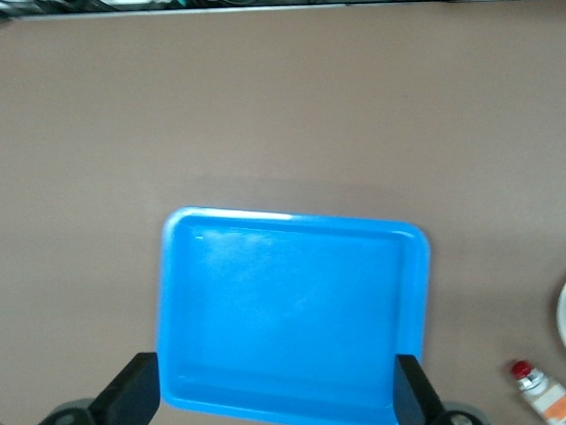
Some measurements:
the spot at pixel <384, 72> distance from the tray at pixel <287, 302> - 32.1 centimeters.
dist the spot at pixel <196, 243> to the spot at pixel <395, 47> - 36.3 centimeters.
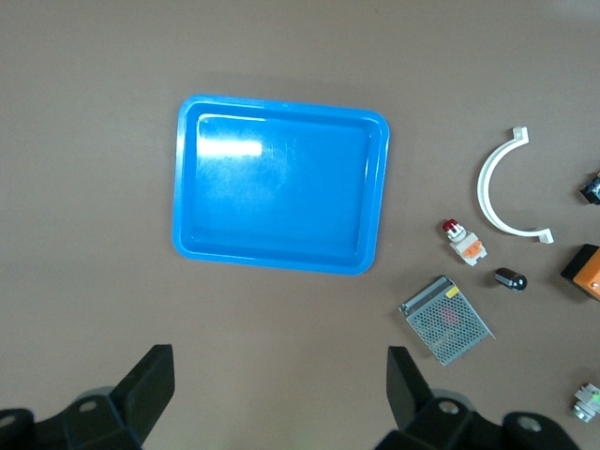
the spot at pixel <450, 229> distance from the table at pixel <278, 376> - 39.5 centimeters.
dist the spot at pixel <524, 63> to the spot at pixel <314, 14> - 34.6 centimeters.
